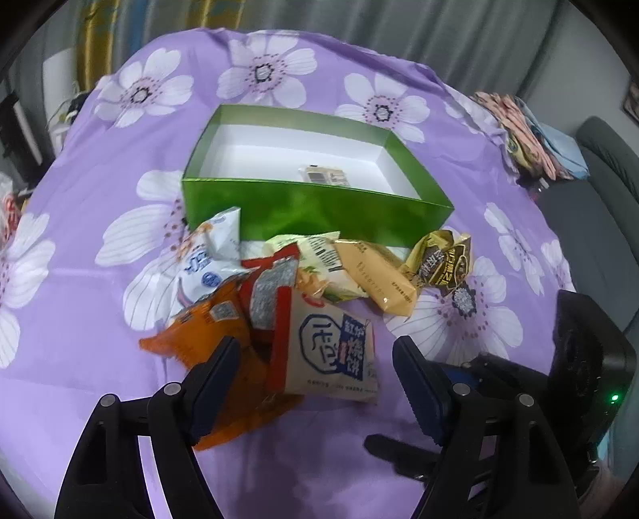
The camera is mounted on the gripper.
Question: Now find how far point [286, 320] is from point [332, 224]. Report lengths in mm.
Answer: About 116 mm.

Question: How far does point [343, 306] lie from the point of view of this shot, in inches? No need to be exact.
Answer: Approximately 8 in.

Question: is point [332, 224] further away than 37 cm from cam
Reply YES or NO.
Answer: NO.

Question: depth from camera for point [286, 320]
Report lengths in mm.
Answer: Close to 148 mm.

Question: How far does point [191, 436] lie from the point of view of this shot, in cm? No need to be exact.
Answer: 6 cm from the camera.

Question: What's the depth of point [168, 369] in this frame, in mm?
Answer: Around 138 mm.

